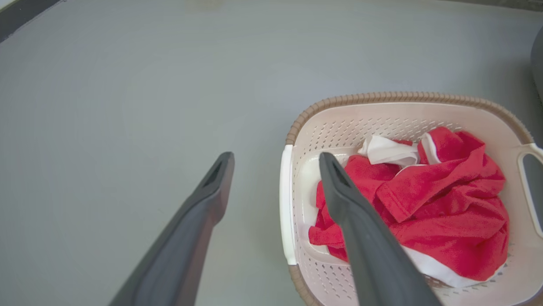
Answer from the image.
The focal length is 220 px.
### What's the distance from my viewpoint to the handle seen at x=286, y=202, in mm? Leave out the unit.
191

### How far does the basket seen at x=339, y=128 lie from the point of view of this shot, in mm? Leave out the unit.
290

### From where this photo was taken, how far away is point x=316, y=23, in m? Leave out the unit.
0.427

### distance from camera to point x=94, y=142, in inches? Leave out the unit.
14.3

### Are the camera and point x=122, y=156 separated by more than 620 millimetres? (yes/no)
no

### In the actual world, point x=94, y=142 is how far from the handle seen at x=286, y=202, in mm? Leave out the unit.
372

